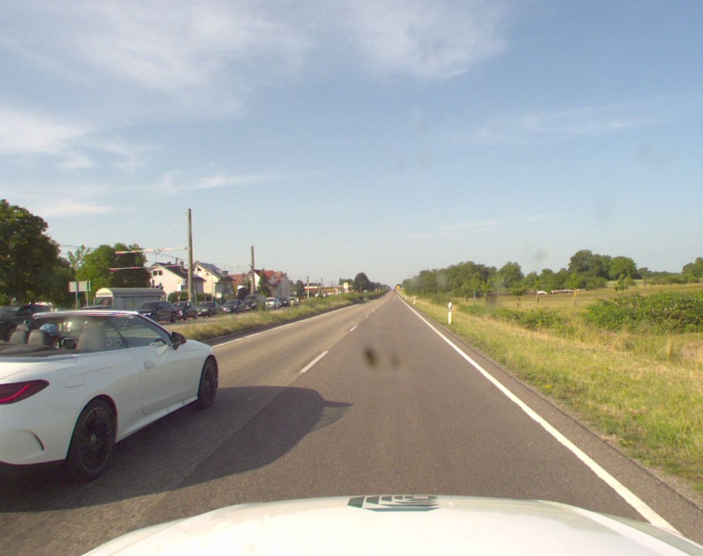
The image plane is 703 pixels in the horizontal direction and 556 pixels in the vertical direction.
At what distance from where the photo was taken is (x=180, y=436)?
6.29 metres

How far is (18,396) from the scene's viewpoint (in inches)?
153

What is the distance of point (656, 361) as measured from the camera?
1296cm

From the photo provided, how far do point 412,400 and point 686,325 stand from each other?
70.3 ft

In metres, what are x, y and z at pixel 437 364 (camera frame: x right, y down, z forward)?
(2.00, 1.95, 12.30)

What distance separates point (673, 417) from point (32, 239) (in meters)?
32.1

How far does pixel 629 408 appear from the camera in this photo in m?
7.07

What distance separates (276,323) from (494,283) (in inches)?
2215

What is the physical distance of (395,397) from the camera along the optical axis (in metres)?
8.28

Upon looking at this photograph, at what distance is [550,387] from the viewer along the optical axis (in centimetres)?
895

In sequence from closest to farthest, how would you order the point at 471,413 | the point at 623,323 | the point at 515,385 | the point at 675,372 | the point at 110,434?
the point at 110,434 → the point at 471,413 → the point at 515,385 → the point at 675,372 → the point at 623,323

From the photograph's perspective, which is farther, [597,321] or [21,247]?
[21,247]

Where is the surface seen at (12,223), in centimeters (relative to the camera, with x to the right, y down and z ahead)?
(-1768, -278, 3002)

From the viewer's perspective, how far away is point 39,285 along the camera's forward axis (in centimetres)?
3150

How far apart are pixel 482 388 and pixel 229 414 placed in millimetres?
4098

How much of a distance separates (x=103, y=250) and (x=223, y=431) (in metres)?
67.5

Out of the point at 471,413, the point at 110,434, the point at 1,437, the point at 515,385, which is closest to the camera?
the point at 1,437

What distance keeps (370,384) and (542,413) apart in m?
3.49

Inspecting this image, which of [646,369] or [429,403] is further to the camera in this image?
[646,369]

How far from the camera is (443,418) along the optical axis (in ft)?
22.1

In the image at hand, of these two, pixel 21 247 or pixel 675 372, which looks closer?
pixel 675 372

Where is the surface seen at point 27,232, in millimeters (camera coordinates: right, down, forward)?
(-17183, -2342, 30512)

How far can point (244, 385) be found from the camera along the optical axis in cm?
992
